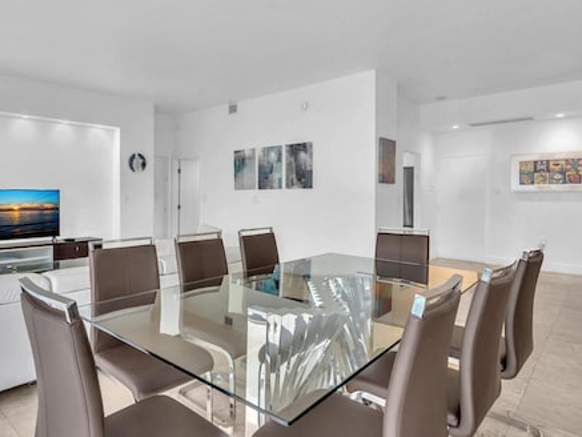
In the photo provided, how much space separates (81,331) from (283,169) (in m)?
5.02

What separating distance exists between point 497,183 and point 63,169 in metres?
7.16

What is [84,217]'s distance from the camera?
5.67m

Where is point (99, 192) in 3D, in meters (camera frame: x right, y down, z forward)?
(-3.04, -0.41, 5.86)

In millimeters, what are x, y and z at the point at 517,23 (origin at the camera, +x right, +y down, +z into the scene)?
(1957, -1719, 3661)

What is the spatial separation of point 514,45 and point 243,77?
2971 millimetres

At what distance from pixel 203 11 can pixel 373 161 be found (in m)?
2.71

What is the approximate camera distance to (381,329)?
182cm

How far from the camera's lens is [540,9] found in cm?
342

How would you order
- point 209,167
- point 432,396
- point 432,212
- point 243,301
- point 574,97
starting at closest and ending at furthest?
point 432,396, point 243,301, point 574,97, point 209,167, point 432,212

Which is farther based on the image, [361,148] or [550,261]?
[550,261]

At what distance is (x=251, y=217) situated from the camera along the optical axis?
6267mm

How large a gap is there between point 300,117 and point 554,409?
418cm

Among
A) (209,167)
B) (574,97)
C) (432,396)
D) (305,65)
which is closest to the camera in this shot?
(432,396)

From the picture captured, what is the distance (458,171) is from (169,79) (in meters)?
5.53

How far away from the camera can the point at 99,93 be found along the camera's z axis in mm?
5509

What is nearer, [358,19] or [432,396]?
[432,396]

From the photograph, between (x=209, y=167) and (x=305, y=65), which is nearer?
(x=305, y=65)

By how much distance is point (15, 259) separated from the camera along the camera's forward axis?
4633mm

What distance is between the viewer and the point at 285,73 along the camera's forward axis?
4.89 metres

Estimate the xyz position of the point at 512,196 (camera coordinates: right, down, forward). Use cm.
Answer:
(367, -39, 718)

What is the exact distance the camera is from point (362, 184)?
16.5 feet

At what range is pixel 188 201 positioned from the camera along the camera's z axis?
750cm
